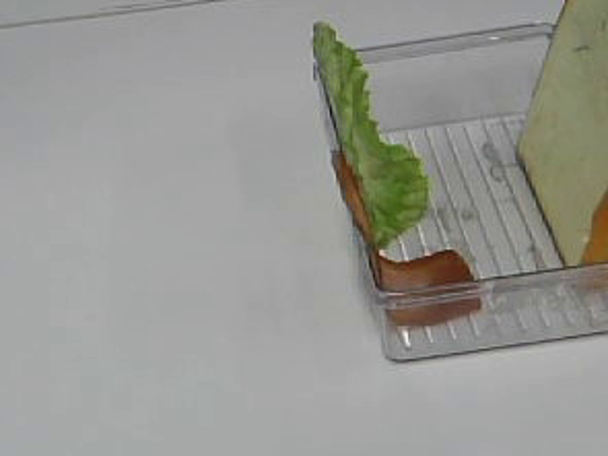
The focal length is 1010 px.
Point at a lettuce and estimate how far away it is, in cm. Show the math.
Pixel: (392, 176)
Edges: (339, 40), (407, 228)
Apparent span = sqrt((407 - 339)^2 + (228 - 40)^2) = 200 px
Actual span: about 9.9 cm
Distance from the camera = focal length * actual span / apparent span = 1010 * 9.9 / 200 = 50.0 cm
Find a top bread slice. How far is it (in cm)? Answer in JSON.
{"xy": [598, 131], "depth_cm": 45.6}
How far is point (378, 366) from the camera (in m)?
0.471
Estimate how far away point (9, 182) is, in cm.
58.0
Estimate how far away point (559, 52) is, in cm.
49.4
